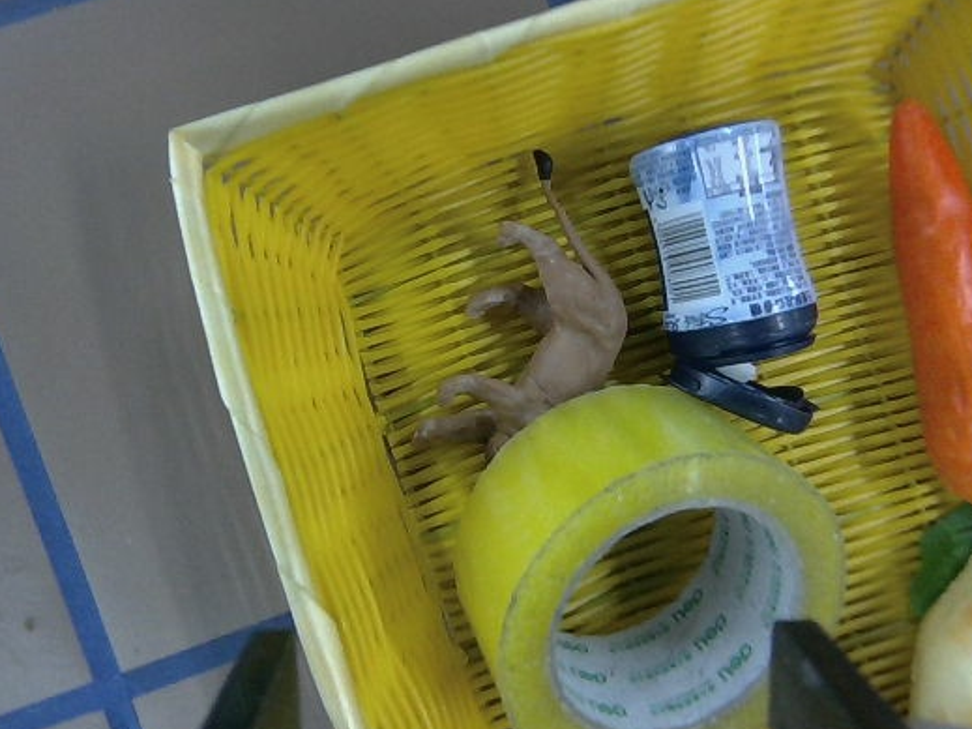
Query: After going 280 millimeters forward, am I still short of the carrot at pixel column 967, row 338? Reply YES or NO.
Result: NO
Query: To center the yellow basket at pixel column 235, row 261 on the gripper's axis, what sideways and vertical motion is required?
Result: The in-plane displacement from the gripper axis to the yellow basket at pixel column 235, row 261 amounts to 8.0 centimeters to the left and 6.9 centimeters up.
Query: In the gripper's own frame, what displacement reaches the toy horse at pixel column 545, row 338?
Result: The fingertips will meet the toy horse at pixel column 545, row 338 after a gripper-frame move of 1.5 centimeters to the right, 4.3 centimeters up and 13.3 centimeters forward.
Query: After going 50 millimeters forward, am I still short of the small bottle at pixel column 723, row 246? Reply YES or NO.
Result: YES
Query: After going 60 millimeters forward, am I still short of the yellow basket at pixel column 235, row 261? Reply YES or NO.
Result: YES
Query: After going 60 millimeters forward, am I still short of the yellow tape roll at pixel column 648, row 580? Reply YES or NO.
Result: YES
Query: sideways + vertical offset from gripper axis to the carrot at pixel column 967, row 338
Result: In the tool frame, pointing the fingers straight at the carrot at pixel column 967, row 338 calls for a shift of 15.1 centimeters to the right and 4.4 centimeters up.
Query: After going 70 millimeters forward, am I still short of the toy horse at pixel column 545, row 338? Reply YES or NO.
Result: YES
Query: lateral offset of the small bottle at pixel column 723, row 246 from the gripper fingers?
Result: Best guess: 6.8 centimeters to the right.
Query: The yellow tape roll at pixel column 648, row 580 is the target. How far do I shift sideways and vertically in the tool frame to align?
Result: It's 5.3 centimeters to the right and 4.5 centimeters down in the gripper's frame.
